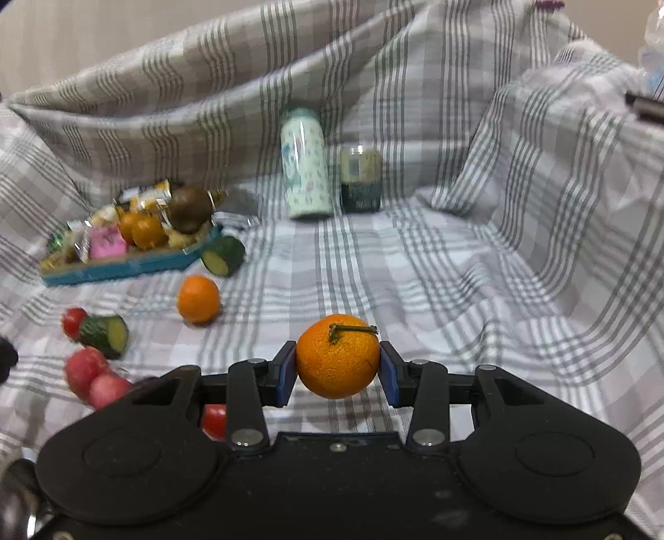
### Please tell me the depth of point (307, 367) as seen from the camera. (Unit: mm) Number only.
124

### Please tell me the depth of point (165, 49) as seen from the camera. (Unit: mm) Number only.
322

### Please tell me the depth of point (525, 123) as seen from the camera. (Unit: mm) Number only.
264

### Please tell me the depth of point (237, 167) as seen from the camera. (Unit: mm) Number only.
486

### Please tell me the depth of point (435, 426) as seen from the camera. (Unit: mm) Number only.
61

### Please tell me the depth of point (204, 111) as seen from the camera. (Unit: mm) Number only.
383

